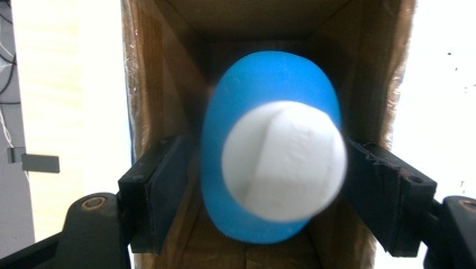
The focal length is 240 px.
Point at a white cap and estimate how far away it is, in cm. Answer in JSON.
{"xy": [284, 159], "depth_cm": 6.3}
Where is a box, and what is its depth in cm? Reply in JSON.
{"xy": [189, 36], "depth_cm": 15.8}
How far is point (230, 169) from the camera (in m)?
0.069
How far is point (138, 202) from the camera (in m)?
0.065
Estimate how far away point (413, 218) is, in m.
0.064
